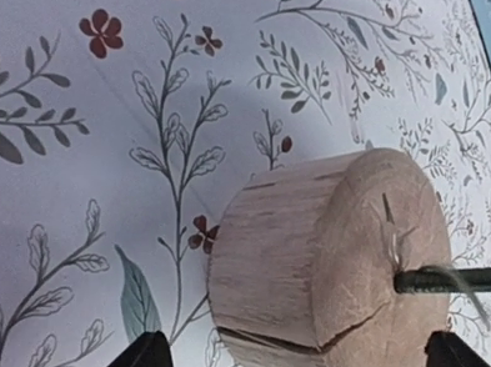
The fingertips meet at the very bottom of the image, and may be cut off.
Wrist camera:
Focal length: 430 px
Q: How far off are the gripper fingertips from the stump @ (310,315)?
A: Around 2 cm.
